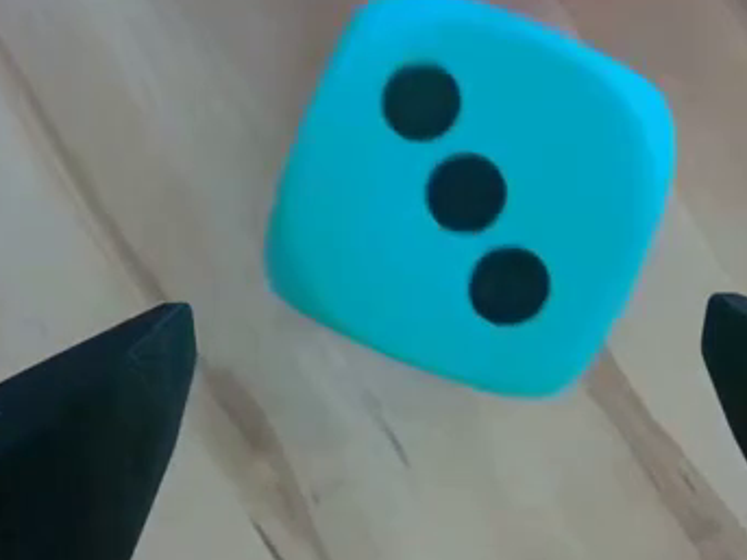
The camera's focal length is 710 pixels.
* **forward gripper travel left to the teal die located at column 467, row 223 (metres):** 0.05
